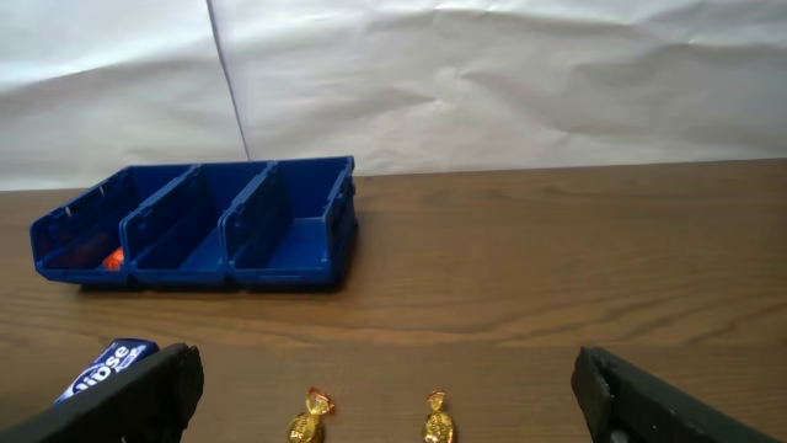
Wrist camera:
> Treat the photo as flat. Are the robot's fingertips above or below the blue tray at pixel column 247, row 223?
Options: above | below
below
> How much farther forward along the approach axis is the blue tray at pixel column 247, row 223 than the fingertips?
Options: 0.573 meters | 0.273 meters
0.273 meters
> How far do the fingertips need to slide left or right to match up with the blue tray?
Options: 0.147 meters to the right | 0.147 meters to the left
0.147 meters to the left
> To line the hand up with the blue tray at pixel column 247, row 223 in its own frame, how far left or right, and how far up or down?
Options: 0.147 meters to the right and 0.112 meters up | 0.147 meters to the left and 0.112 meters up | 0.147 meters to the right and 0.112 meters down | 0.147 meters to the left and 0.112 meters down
0.147 meters to the left and 0.112 meters down
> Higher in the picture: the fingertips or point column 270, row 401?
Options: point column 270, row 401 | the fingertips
the fingertips
